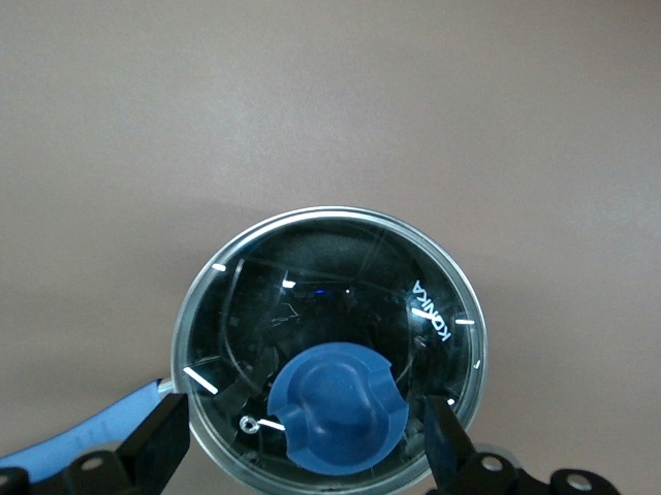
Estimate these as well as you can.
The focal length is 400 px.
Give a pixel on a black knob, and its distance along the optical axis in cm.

Not in frame.

What's the length of the vector from the spot at pixel [422, 222] to the spot at pixel [606, 308]? In cm, please. Digits only.

16.8

How much distance separates the camera from the spot at pixel [317, 282]? In cm, please. Digits only.

21.9

Find a blue knob. Give the pixel, then the depth in cm.

[336, 407], 17.4 cm

